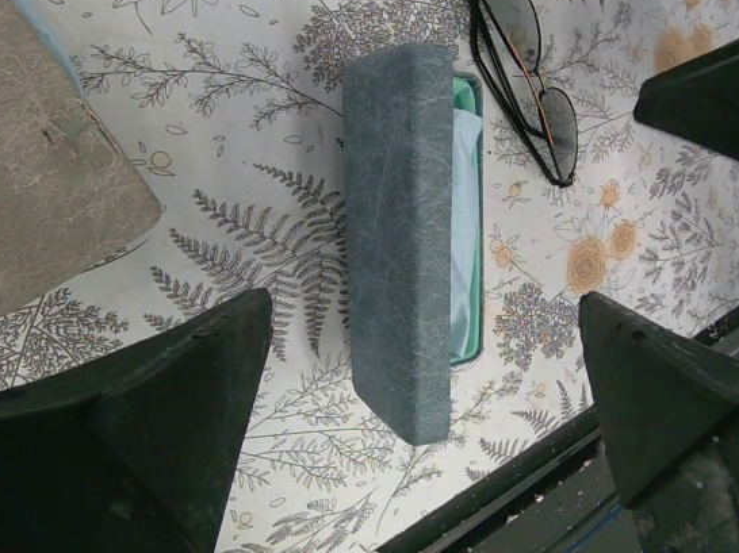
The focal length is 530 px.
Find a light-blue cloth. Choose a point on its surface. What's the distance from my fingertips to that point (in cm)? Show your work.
Where the fingertips would meet: pixel (421, 302), depth ≈ 14.9 cm
Light-blue cloth: pixel (467, 123), depth ≈ 27.3 cm
Forward = object depth - fingertip depth = 27.3 - 14.9 = 12.4 cm
Right of the fingertips ≈ 2.2 cm
Down from the fingertips ≈ -7.6 cm
Distance = √(forward² + right² + down²) = √(12.4² + 2.2² + (-7.6)²) = 14.7 cm
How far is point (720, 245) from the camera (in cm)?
46.6
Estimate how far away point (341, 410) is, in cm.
28.3
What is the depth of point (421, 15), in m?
0.280
